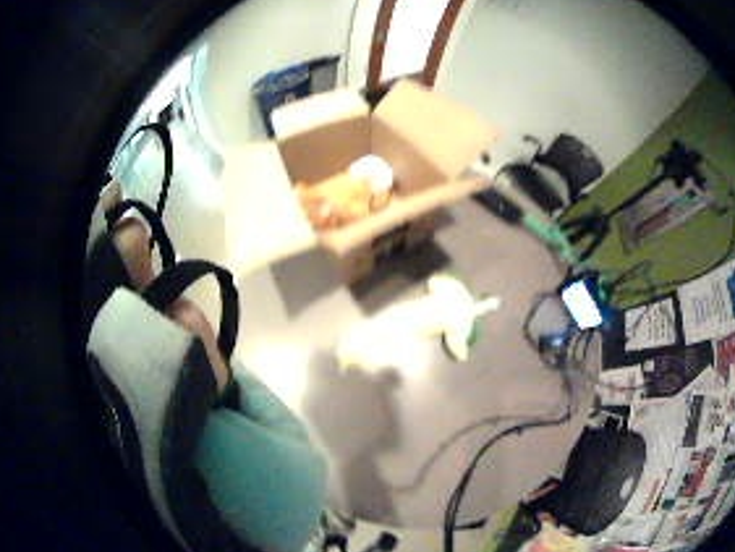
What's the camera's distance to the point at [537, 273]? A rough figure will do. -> 36cm
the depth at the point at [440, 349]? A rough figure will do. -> 32cm
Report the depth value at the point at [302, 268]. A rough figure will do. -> 39cm
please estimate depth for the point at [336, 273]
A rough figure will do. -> 38cm
